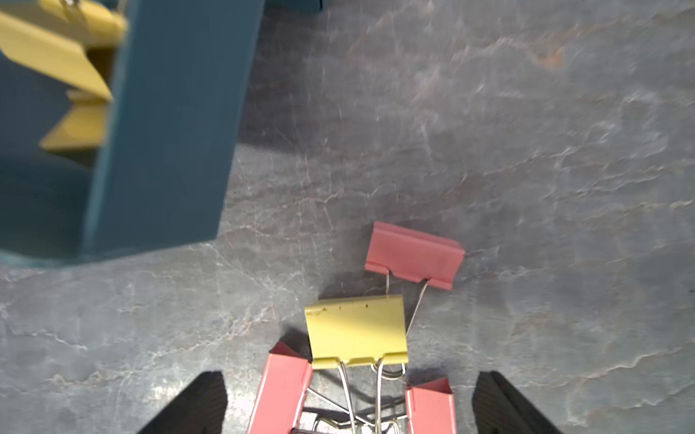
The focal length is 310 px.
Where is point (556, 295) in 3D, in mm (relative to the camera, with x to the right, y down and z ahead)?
(122, 43, 184)

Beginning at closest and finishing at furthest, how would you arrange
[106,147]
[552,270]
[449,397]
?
[106,147] < [449,397] < [552,270]

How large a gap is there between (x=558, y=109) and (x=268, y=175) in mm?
180

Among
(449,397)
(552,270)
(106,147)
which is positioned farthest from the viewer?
(552,270)

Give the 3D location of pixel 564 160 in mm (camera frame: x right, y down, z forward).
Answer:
(130, -32, 189)

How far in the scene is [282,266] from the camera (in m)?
0.189

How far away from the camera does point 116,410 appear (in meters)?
0.185

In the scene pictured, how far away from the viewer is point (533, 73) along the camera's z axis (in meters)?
0.193

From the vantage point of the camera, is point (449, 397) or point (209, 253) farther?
point (209, 253)

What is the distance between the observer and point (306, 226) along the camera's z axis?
7.48 inches

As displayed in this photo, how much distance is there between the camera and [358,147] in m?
0.193

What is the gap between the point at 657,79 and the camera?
191 mm

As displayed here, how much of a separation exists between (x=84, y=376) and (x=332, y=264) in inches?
6.30

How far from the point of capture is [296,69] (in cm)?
19.7

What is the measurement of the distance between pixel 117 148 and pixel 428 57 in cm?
18.3

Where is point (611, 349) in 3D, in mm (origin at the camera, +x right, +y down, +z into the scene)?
(151, 71, 180)

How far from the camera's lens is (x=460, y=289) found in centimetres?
18.5

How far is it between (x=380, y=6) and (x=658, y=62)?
174mm

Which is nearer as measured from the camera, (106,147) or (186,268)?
(106,147)

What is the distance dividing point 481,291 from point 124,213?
177 mm

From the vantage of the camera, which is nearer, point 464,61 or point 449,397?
point 449,397

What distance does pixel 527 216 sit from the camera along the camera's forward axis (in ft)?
0.614

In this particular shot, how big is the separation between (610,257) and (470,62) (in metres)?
0.137
